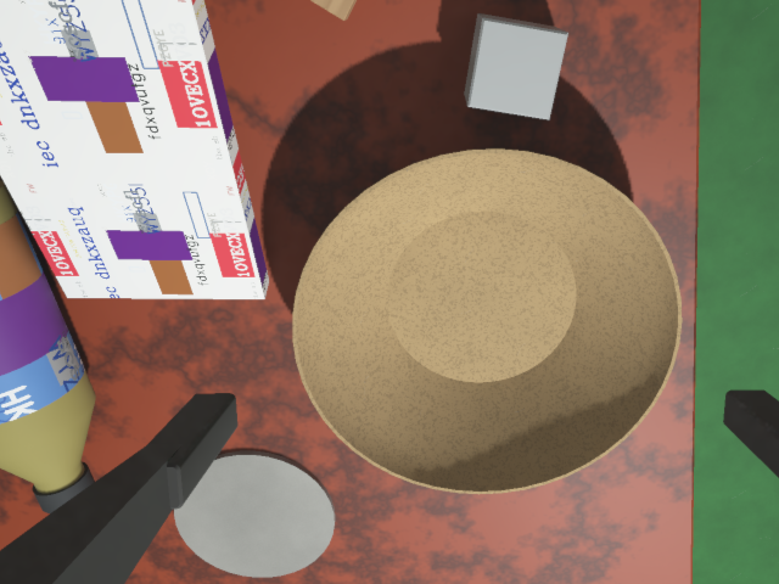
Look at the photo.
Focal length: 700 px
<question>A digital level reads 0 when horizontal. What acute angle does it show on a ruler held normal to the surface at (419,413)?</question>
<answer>About 46 deg</answer>
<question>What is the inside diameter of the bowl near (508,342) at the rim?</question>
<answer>About 0.192 m</answer>
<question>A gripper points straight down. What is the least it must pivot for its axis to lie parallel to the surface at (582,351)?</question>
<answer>About 48 deg</answer>
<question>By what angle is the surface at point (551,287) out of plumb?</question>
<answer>About 90 deg</answer>
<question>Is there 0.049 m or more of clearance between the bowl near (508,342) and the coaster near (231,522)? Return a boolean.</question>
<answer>True</answer>
